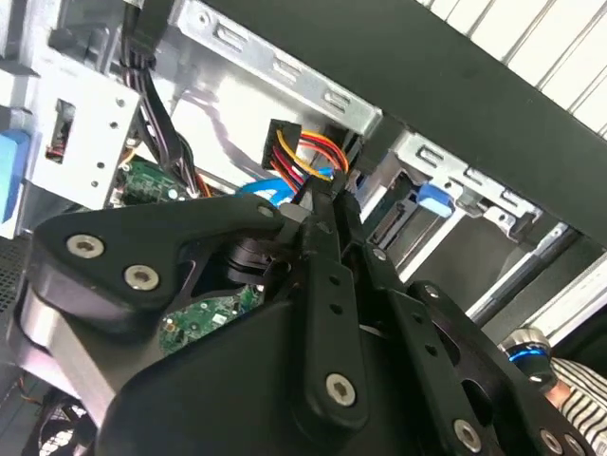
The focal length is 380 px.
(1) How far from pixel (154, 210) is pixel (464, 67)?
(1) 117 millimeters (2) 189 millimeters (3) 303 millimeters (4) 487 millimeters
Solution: (1) 117 millimeters
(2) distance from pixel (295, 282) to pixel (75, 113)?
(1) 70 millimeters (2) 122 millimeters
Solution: (2) 122 millimeters
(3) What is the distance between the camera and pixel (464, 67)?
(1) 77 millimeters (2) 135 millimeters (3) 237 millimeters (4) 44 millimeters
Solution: (2) 135 millimeters
